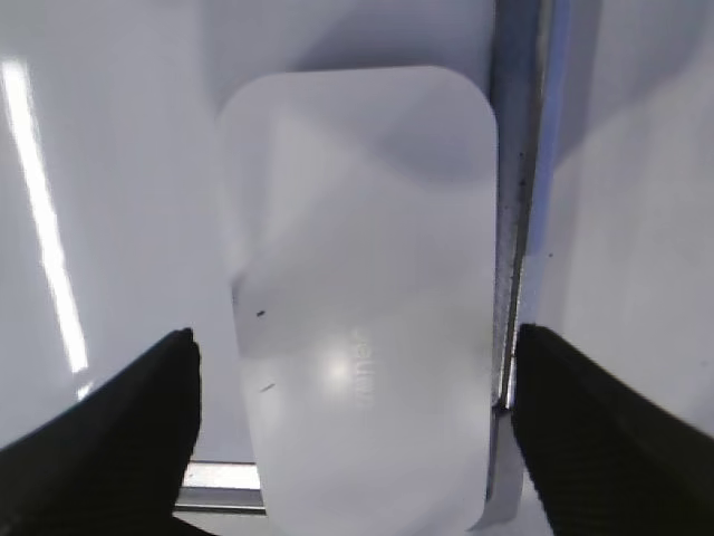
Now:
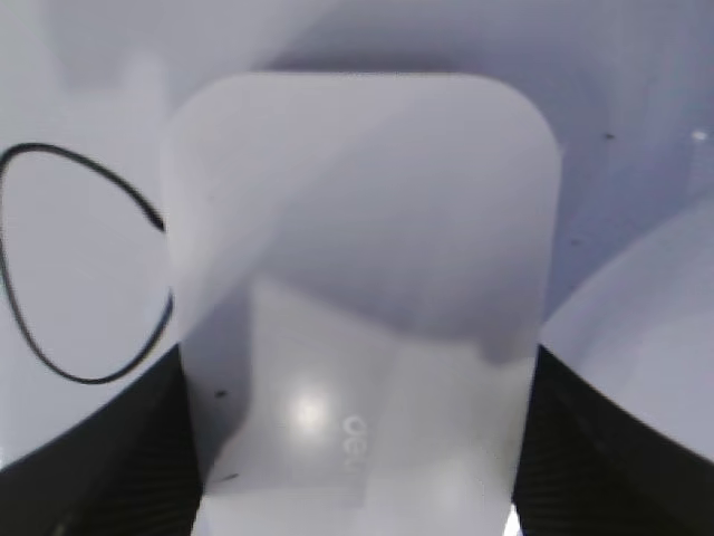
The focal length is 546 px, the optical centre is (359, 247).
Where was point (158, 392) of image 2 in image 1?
on the gripper
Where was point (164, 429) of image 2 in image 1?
on the gripper
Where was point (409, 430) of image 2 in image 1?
out of view
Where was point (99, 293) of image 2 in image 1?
out of view
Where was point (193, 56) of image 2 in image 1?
out of view
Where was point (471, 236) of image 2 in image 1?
out of view
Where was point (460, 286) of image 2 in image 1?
out of view
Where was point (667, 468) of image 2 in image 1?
on the gripper
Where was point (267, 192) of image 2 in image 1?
out of view
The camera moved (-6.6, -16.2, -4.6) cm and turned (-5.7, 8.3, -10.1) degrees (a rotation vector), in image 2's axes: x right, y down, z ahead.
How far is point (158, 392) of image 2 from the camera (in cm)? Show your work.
In image 1: it moves with the camera, so can't triangulate
Depth ≈ 8.9 cm
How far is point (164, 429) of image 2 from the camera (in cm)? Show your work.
In image 1: it moves with the camera, so can't triangulate
Depth ≈ 8.6 cm
